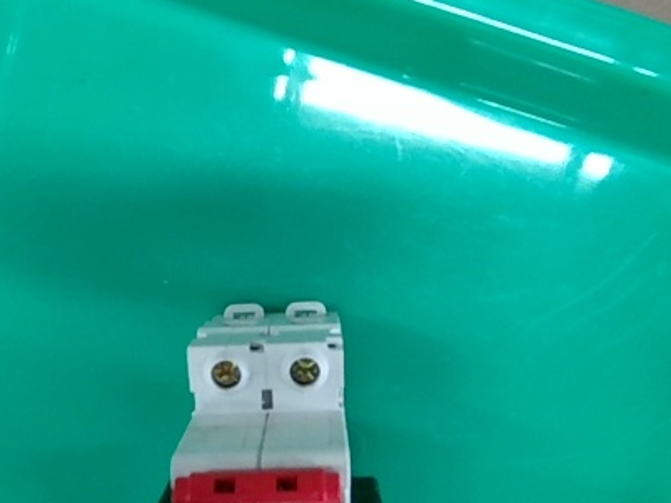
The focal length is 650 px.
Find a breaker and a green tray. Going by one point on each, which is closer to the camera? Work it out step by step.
Breaker: pixel (261, 470), depth ≈ 12.6 cm
Green tray: pixel (94, 111), depth ≈ 17.7 cm
Comparison: 12.6 < 17.7
Answer: breaker
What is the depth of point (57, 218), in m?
0.183
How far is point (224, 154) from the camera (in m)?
0.179
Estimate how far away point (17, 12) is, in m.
0.173
